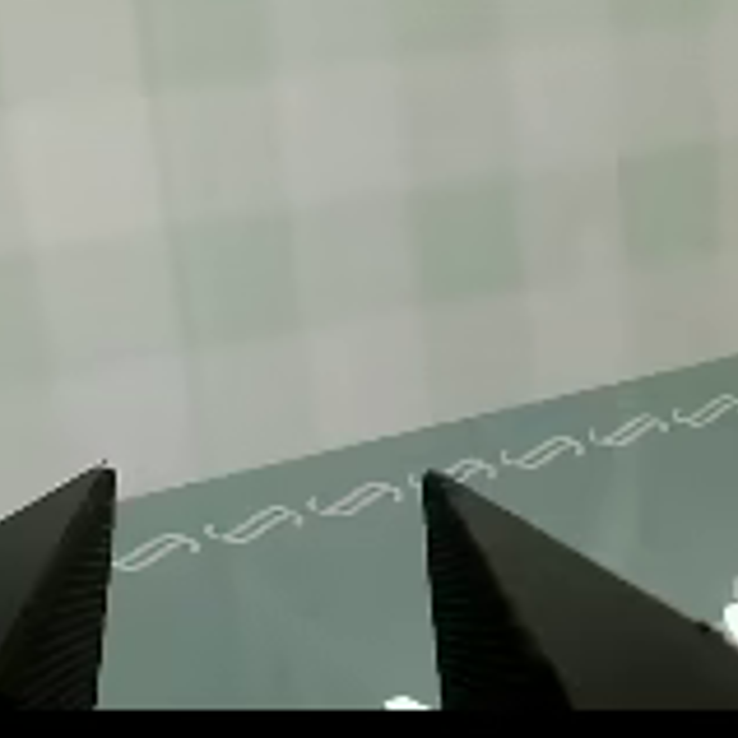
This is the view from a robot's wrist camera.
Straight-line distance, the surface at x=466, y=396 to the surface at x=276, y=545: 7.9 cm.
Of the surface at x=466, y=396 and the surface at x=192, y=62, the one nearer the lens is the surface at x=192, y=62.
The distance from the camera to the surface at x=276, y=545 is 35.3 cm.
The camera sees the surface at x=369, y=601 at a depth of 37.1 cm.
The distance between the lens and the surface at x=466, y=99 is 34.9 cm.
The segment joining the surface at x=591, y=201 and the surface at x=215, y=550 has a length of 16.7 cm.
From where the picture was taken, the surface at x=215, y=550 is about 34.6 cm away.
